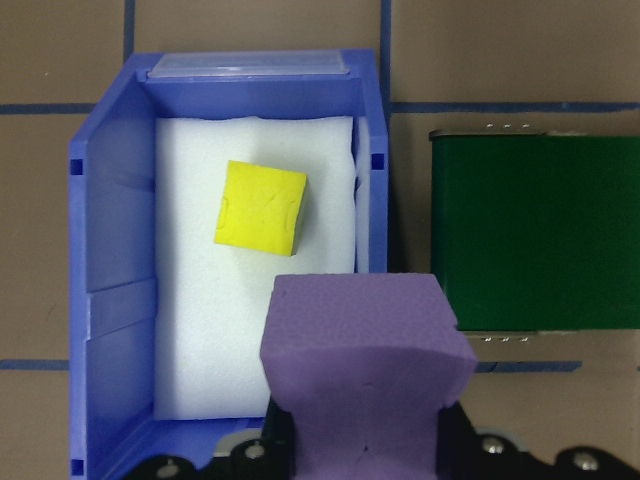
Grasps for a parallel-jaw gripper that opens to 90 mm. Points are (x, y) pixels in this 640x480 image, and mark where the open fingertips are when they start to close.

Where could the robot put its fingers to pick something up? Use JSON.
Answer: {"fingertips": [[216, 202], [314, 220]]}

